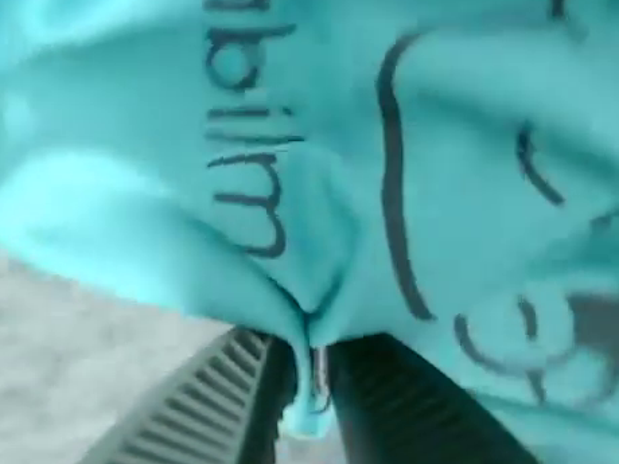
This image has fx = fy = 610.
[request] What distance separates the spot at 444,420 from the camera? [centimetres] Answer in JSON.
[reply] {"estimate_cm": 9.4}
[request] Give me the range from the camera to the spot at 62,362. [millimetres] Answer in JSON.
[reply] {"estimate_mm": 169}
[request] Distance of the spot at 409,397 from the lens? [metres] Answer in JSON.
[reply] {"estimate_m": 0.099}
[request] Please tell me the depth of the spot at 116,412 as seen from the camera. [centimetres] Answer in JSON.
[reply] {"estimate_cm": 17.9}
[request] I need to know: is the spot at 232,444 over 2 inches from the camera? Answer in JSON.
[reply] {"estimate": true}
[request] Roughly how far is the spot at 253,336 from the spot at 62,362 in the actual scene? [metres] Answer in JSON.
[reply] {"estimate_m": 0.079}
